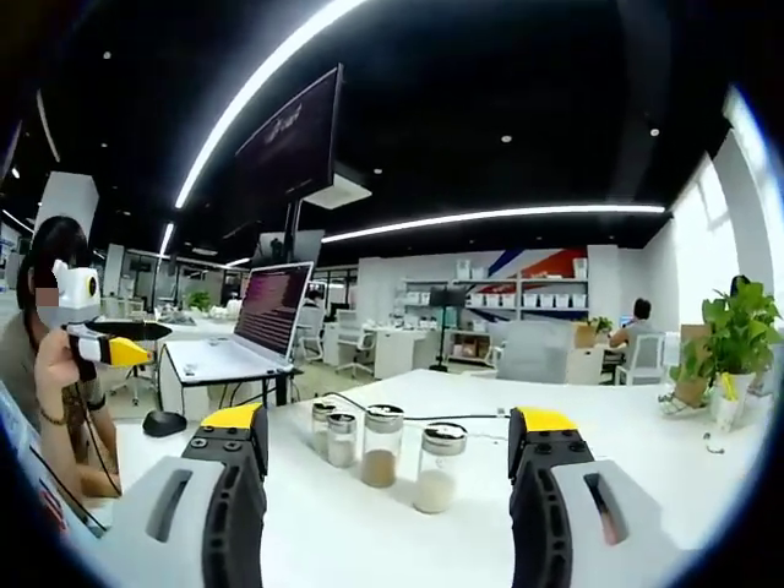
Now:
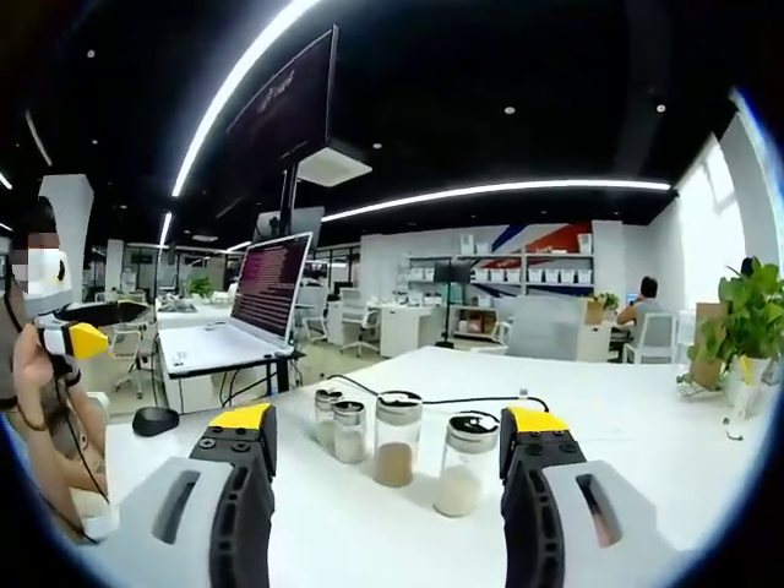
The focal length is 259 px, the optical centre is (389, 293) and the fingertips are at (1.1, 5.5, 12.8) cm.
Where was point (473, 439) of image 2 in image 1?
[445, 443]
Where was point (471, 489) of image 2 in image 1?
[445, 489]
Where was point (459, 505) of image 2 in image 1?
[435, 503]
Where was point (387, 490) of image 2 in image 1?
[373, 490]
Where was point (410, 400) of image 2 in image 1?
[392, 413]
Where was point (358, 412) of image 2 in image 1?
[349, 422]
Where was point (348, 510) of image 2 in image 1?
[338, 505]
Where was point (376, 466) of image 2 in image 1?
[363, 469]
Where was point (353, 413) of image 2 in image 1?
[345, 423]
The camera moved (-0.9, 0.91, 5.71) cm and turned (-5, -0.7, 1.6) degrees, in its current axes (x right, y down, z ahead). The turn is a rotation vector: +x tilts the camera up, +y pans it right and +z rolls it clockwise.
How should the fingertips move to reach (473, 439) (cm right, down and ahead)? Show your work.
Same point in image 1: (445, 443)
Lens distortion: too large to triangulate
Estimated depth ~ 20.0 cm
Right of the camera ~ 7.7 cm
Down from the camera ~ 13.3 cm
From the fingertips = (right, down, depth) - fingertips = (7.7, 13.3, 20.0) - (1.1, 5.5, 12.8) = (6.6, 7.8, 7.2) cm
Is that point where the fingertips would close? no
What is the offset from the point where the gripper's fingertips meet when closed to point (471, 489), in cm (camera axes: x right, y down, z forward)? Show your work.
Same point in image 1: (445, 489)
Lens distortion: large, but it mostly cancels out here
With the camera's turn undone = (445, 489) rotated by (5, 0.7, -1.6) degrees = (450, 454)
Shift in y = 454 - 489 = -35 px
Pixels from centre = 454 - 293 = 161 px
Depth = (focal length * move down - pixels from centre * move ahead) / shift = (259 * 0.91 - 161 * 5.71) / (-35) = (235.69 - 919.31) / (-35) = -683.62 / (-35) = 19.5 cm
Right of the camera ~ 8.2 cm
Down from the camera ~ 19.7 cm
From the fingertips = (right, down, depth) - fingertips = (8.2, 19.7, 19.5) - (1.1, 5.5, 12.8) = (7.1, 14.2, 6.7) cm
Is that point where the fingertips would close? no
